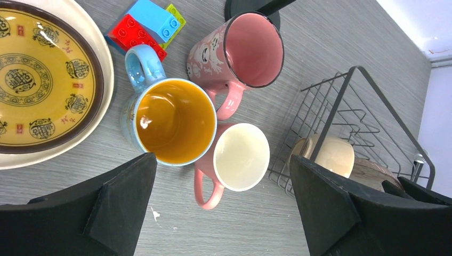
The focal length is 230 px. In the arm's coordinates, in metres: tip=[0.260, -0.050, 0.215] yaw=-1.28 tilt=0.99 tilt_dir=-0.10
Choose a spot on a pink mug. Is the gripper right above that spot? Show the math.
Pink mug: at (234, 161)
Going straight down, the gripper lands at: (150, 142)
Gap right in the picture: about 0.091 m
Gap up in the picture: about -0.023 m
Picture right, in the arm's axes = (cos(yaw), sin(yaw)) = (cos(-1.28), sin(-1.28)) = (0.287, -0.958)
Picture up, in the arm's axes = (-sin(yaw), cos(yaw)) = (0.958, 0.287)
Move = gap right * picture right + gap up * picture up = 0.091 * (0.287, -0.958) + (-0.023) * (0.958, 0.287) = (0.004, -0.094) m
Goal = tip + move = (0.260, -0.050) + (0.004, -0.094) = (0.264, -0.144) m
Distance to move = sqrt(0.004^2 + (-0.094)^2) = 0.094 m
Lined up (within 0.02 m)? 0.094 >= 0.02, so no
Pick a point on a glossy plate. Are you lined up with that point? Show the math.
Glossy plate: at (79, 20)
Going straight down, the gripper lands at: (150, 142)
Gap right in the picture: about -0.086 m
Gap up in the picture: about 0.144 m
Picture right, in the arm's axes = (cos(yaw), sin(yaw)) = (cos(-1.28), sin(-1.28)) = (0.287, -0.958)
Picture up, in the arm's axes = (-sin(yaw), cos(yaw)) = (0.958, 0.287)
Move = gap right * picture right + gap up * picture up = -0.086 * (0.287, -0.958) + 0.144 * (0.958, 0.287) = (0.113, 0.124) m
Goal = tip + move = (0.260, -0.050) + (0.113, 0.124) = (0.373, 0.074) m
Distance to move = sqrt(0.113^2 + 0.124^2) = 0.168 m
Lined up (within 0.02 m)? 0.168 >= 0.02, so no
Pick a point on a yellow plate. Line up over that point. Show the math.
Yellow plate: at (50, 72)
Going straight down, the gripper lands at: (150, 142)
Gap right in the picture: about -0.112 m
Gap up in the picture: about 0.080 m
Picture right, in the arm's axes = (cos(yaw), sin(yaw)) = (cos(-1.28), sin(-1.28)) = (0.287, -0.958)
Picture up, in the arm's axes = (-sin(yaw), cos(yaw)) = (0.958, 0.287)
Move = gap right * picture right + gap up * picture up = -0.112 * (0.287, -0.958) + 0.080 * (0.958, 0.287) = (0.044, 0.130) m
Goal = tip + move = (0.260, -0.050) + (0.044, 0.130) = (0.304, 0.080) m
Distance to move = sqrt(0.044^2 + 0.130^2) = 0.137 m
Already lined up (within 0.02 m)? 0.137 >= 0.02, so no
